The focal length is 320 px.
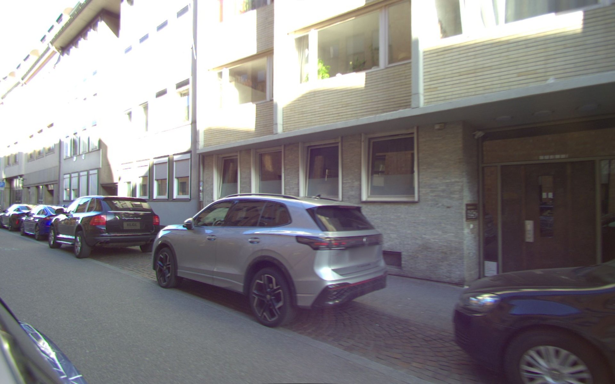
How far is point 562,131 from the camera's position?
26.4 feet

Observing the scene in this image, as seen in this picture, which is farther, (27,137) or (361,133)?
(27,137)

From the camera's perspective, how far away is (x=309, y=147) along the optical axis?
8.79 metres

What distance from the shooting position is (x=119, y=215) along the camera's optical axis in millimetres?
8737

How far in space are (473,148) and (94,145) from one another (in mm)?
19323

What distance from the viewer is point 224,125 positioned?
9985mm

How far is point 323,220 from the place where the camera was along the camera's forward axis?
385 centimetres

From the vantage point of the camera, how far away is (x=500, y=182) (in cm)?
632

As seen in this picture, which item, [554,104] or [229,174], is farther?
[229,174]

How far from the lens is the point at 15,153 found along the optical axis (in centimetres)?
3128

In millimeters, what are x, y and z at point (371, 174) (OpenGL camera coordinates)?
(1584, 361, -7370)

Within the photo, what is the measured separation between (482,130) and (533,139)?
13.5ft

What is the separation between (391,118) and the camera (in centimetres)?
610

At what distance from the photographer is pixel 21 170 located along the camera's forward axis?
95.2 feet

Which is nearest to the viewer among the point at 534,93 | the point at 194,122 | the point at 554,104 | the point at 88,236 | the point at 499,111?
the point at 534,93

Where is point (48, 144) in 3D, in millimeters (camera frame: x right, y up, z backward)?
(-19255, 3390, -24182)

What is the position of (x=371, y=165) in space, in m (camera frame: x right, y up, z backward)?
(1.59, 0.58, -7.41)

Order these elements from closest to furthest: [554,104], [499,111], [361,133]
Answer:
1. [554,104]
2. [499,111]
3. [361,133]

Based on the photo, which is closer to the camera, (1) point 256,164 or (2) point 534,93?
(2) point 534,93

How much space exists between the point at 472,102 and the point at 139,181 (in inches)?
529

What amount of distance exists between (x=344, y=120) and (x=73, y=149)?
2018cm

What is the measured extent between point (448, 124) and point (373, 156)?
178cm

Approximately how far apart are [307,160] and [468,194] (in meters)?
4.03
